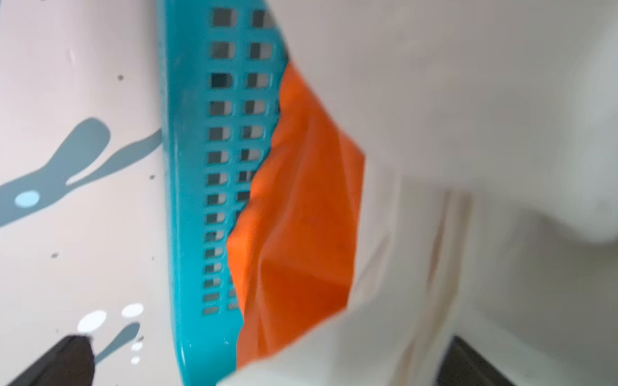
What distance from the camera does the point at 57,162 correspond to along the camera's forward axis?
13.1 centimetres

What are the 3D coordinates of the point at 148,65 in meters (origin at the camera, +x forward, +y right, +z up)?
(0.128, -0.064, 0.047)

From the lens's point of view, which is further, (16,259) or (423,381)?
(16,259)

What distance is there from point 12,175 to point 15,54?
4.7 centimetres

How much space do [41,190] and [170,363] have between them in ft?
0.479

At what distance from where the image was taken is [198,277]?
174mm

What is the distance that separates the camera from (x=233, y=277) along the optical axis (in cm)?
17.0

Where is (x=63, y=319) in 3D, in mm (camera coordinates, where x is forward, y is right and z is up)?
(172, -126, -60)

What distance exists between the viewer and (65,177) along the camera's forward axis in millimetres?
136

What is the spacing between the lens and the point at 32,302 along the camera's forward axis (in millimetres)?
159

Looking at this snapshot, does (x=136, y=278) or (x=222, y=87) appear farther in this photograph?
(x=136, y=278)

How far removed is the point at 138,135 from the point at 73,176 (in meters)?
0.032

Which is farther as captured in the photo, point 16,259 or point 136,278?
point 136,278

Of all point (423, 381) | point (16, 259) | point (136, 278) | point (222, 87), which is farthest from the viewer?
point (136, 278)

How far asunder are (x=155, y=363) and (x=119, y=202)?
0.120 m

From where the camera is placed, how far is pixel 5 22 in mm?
98

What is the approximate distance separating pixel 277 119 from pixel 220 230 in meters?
0.056

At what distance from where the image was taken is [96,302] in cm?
17.8

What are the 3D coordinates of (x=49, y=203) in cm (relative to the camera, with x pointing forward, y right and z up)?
(13.9, -11.1, -0.5)

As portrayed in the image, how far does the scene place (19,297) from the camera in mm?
154

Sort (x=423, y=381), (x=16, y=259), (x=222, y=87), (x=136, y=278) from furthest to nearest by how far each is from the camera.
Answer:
(x=136, y=278), (x=16, y=259), (x=222, y=87), (x=423, y=381)

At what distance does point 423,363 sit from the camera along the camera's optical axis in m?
0.096

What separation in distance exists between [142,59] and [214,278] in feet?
0.338
